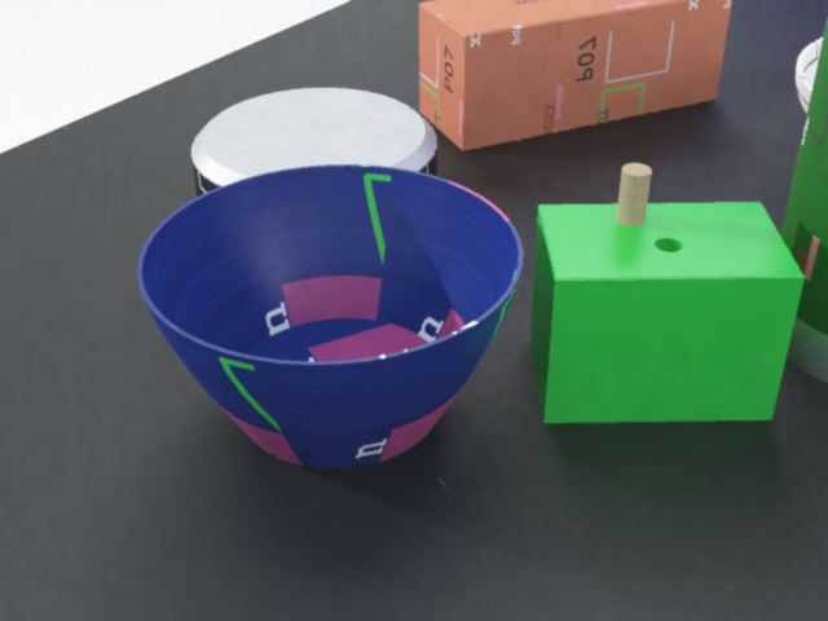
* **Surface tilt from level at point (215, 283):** 67°
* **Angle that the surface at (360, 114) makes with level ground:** 0°
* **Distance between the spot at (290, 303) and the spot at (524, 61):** 16.3 cm
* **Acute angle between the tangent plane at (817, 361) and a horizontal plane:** 90°
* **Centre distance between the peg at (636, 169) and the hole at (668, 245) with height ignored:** 1.6 cm
